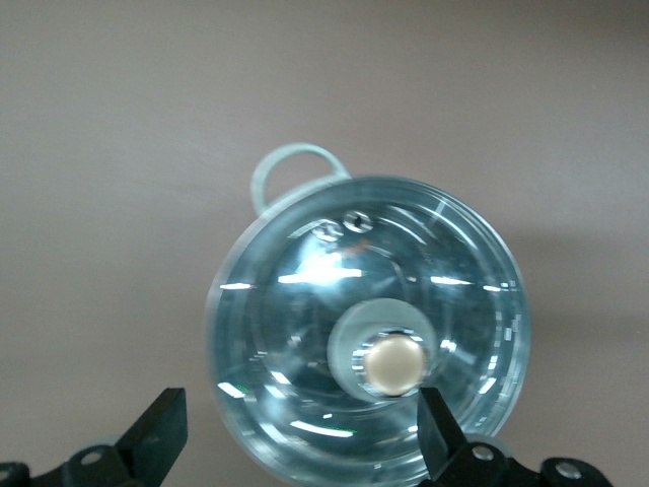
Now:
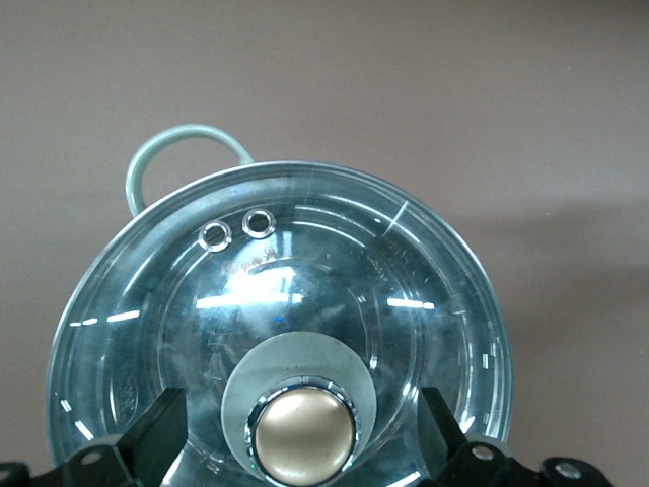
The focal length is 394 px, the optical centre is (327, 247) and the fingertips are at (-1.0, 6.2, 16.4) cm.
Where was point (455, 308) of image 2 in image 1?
[488, 289]
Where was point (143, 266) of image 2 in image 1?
[271, 249]
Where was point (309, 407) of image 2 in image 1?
[399, 343]
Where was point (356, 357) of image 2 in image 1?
[423, 317]
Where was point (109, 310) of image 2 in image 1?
[244, 280]
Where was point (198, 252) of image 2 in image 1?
[310, 240]
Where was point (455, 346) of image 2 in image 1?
[484, 320]
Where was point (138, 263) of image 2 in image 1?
[270, 244]
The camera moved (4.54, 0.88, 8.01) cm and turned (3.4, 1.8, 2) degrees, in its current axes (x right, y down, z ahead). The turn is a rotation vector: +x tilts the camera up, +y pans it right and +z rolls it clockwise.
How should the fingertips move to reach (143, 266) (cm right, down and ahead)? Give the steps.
In image 1: (271, 249)
Lens distortion: small
Without the rotation = (271, 249) rotated by (-3.4, -1.8, -2) degrees = (259, 275)
Parallax in x = 259 − 143 = 116 px
Pixels from centre = 259 − 327 = -68 px
Depth = (focal length × move right − pixels from centre × move ahead) ÷ parallax = (394 × 4.54 − (-68) × 8.01) ÷ 116 = (1788.76 − (-544.68)) ÷ 116 = 2333.44 ÷ 116 = 20.1 cm
Right of the camera = (x − centre x) × depth ÷ focal length = (143 − 327) × 20.1 ÷ 394 = -9.4 cm
Down from the camera = (y − centre y) × depth ÷ focal length = (266 − 247) × 20.1 ÷ 394 = 1.0 cm
From the fingertips = (right, down, depth) − fingertips = (-9.4, 1.0, 20.1) − (-1.0, 6.2, 16.4) = (-8.4, -5.2, 3.7) cm
If I closed now, would that point be between the fingertips? no
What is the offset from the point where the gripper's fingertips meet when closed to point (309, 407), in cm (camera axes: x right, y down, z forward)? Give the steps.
In image 1: (399, 343)
Lens distortion: small
Without the rotation = (399, 343) rotated by (-3.4, -1.8, -2) degrees = (391, 365)
Parallax in x = 391 − 309 = 82 px
Pixels from centre = 391 − 327 = 64 px
Depth = (focal length × move right − pixels from centre × move ahead) ÷ parallax = (394 × 4.54 − 64 × 8.01) ÷ 82 = (1788.76 − 512.64) ÷ 82 = 1276.12 ÷ 82 = 15.6 cm
Right of the camera = (x − centre x) × depth ÷ focal length = (309 − 327) × 15.6 ÷ 394 = -0.7 cm
Down from the camera = (y − centre y) × depth ÷ focal length = (407 − 247) × 15.6 ÷ 394 = 6.3 cm
From the fingertips = (right, down, depth) − fingertips = (-0.7, 6.3, 15.6) − (-1.0, 6.2, 16.4) = (0.3, 0.1, -0.8) cm
If I closed now, would that point be between the fingertips? yes
